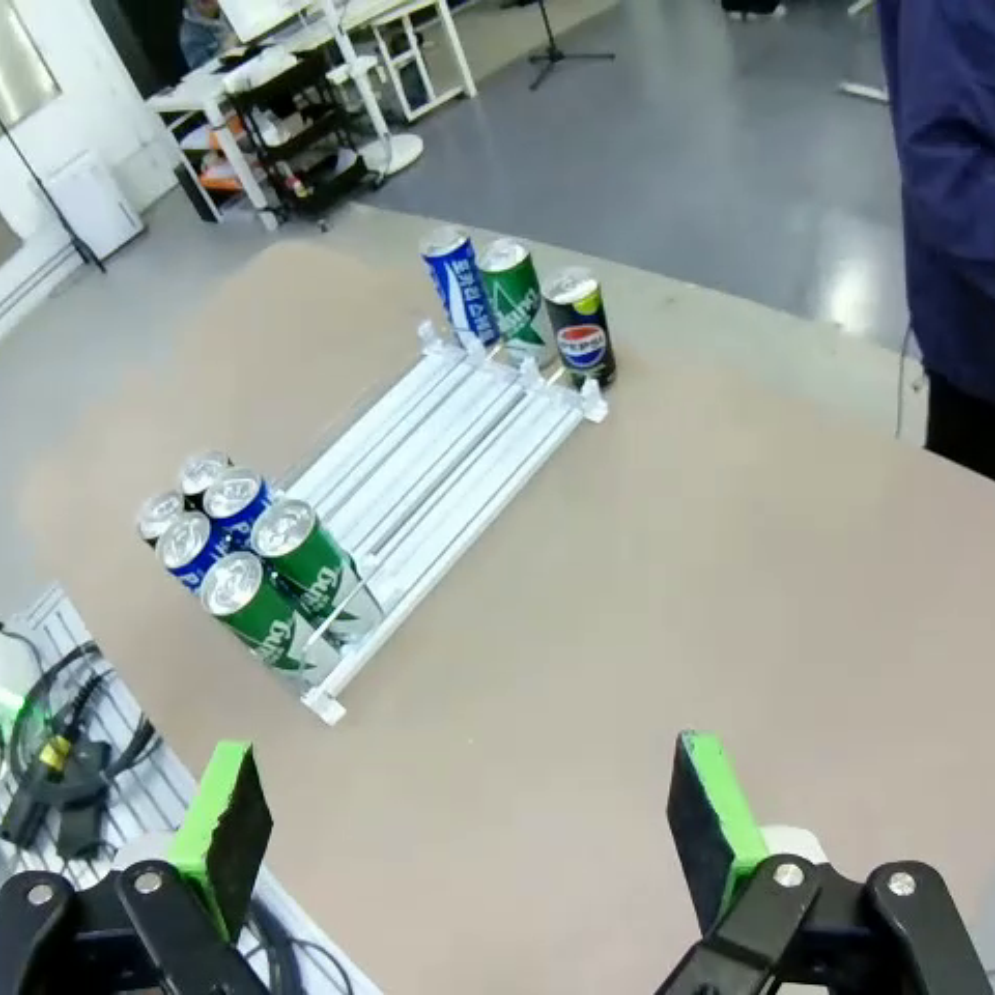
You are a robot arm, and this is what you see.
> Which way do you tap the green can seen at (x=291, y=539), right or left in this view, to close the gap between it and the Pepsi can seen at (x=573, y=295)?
right
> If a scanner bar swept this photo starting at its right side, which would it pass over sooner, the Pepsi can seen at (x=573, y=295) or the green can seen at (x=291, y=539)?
the Pepsi can
